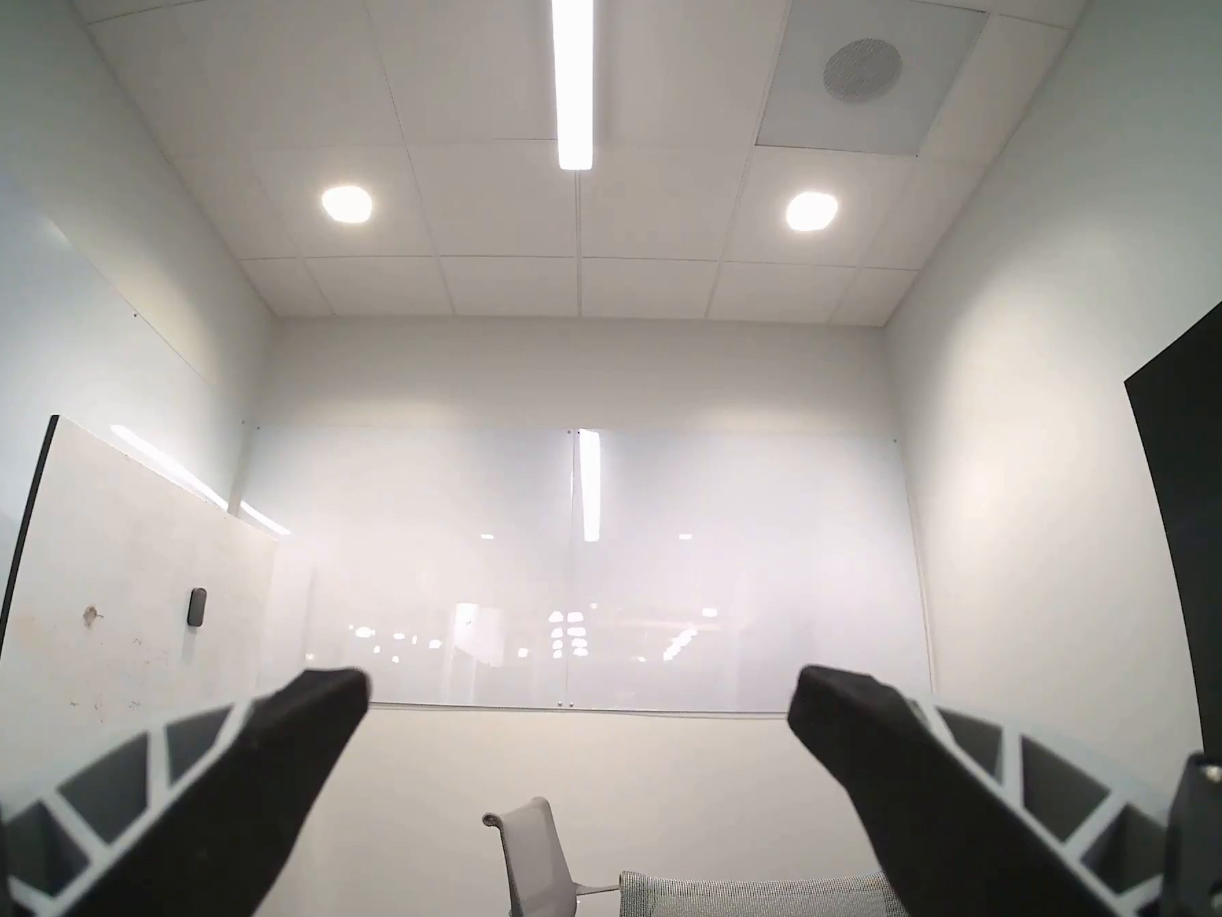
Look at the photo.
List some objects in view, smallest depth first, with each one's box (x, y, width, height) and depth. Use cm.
- round ceiling speaker: [822, 38, 80, 66]; 190.8 cm
- round ceiling light: [785, 192, 53, 39]; 251.1 cm
- round ceiling light: [320, 185, 52, 39]; 254.4 cm
- whiteboard: [243, 425, 688, 288]; 282.2 cm

